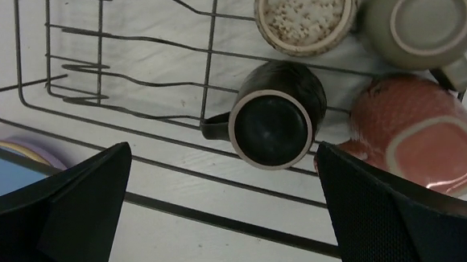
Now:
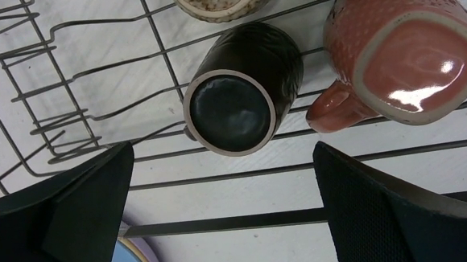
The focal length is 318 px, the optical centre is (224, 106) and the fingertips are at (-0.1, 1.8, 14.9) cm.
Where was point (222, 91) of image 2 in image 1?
[276, 111]
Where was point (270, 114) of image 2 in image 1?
[304, 146]
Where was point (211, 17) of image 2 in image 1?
[279, 45]
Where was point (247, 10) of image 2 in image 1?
[311, 54]
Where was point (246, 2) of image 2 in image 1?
[315, 49]
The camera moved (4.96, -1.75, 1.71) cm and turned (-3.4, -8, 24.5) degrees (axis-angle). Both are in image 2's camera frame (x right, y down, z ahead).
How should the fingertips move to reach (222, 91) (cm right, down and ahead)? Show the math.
Match in image 1: (276, 111)
Lens distortion: small
Corrected for the turn = (276, 111) rotated by (3.4, 8, -24.5) degrees = (315, 60)
Parallax in x = 315 - 222 = 93 px
Pixels from centre = 315 - 224 = 91 px
Depth = (focal length × move right - pixels from centre × move ahead) / parallax = (318 × 4.96 - 91 × 1.71) / 93 = (1577.28 - 155.61) / 93 = 1421.67 / 93 = 15.3 cm
Right of the camera = (x - centre x) × depth / focal length = (222 - 224) × 15.3 / 318 = -0.1 cm
Down from the camera = (y - centre y) × depth / focal length = (91 - 106) × 15.3 / 318 = -0.7 cm
From the fingertips = (right, down, depth) - fingertips = (-0.1, -0.7, 15.3) - (-0.1, 1.8, 14.9) = (0.0, -2.5, 0.4) cm
Between the fingers? no
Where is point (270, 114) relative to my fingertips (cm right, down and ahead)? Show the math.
Match in image 1: (304, 146)
Lens distortion: small
Corrected for the turn = (304, 146) rotated by (3.4, 8, -24.5) degrees = (358, 81)
Parallax in x = 358 - 270 = 88 px
Pixels from centre = 358 - 224 = 134 px
Depth = (focal length × move right - pixels from centre × move ahead) / parallax = (318 × 4.96 - 134 × 1.71) / 88 = (1577.28 - 229.14) / 88 = 1348.14 / 88 = 15.3 cm
Right of the camera = (x - centre x) × depth / focal length = (270 - 224) × 15.3 / 318 = 2.2 cm
Down from the camera = (y - centre y) × depth / focal length = (114 - 106) × 15.3 / 318 = 0.4 cm
From the fingertips = (right, down, depth) - fingertips = (2.2, 0.4, 15.3) - (-0.1, 1.8, 14.9) = (2.3, -1.4, 0.4) cm
Between the fingers? maybe
